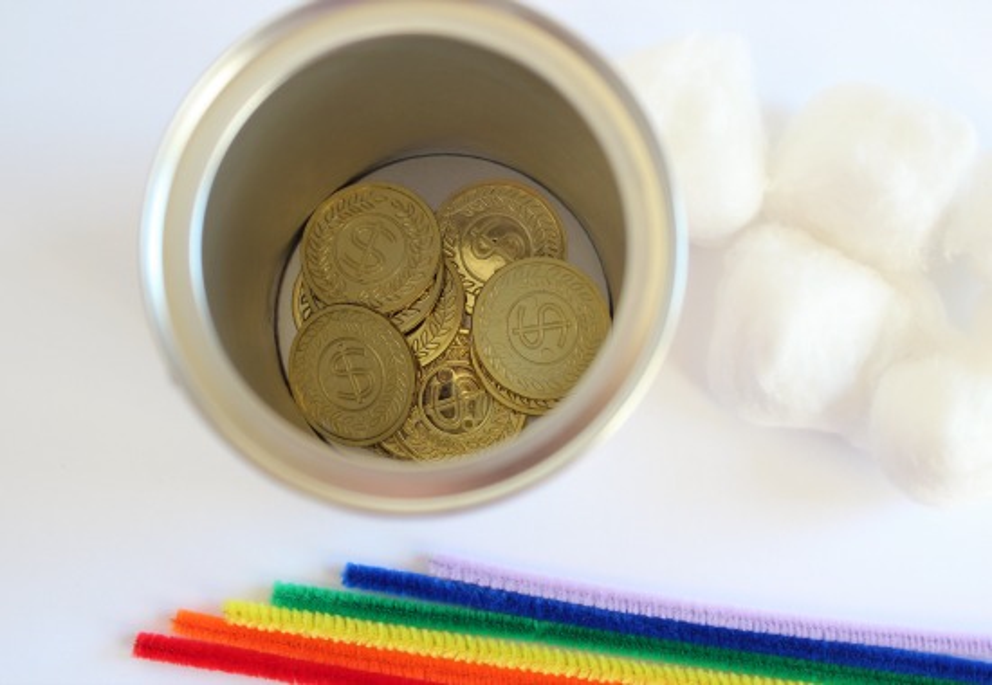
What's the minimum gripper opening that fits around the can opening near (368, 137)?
Around 8.1 cm across.

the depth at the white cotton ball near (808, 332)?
The camera is 35.0 cm from the white cotton ball near (808, 332).

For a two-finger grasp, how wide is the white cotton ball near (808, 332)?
Something like 4.0 cm.

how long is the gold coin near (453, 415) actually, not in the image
I make the gold coin near (453, 415) about 3.2 cm.

